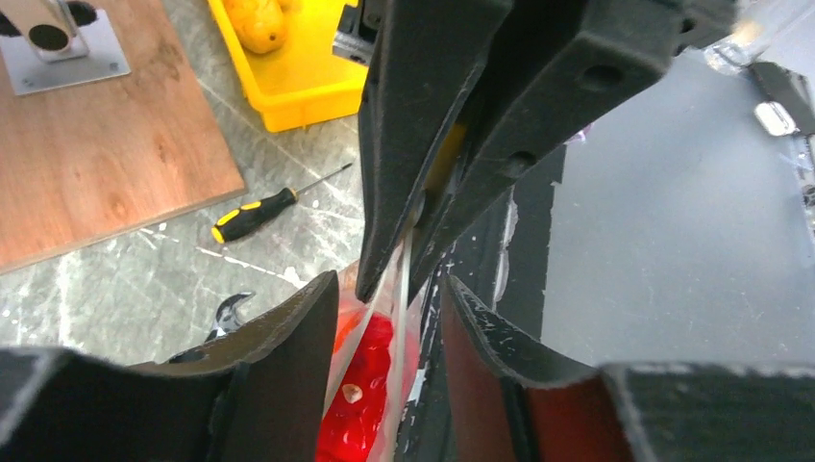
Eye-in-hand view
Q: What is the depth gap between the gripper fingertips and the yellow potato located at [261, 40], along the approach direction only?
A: About 38.2 cm
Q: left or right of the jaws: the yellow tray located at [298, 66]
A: Left
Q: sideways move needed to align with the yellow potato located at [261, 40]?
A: Left: 16.2 cm
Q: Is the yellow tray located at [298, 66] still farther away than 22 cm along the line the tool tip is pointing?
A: Yes
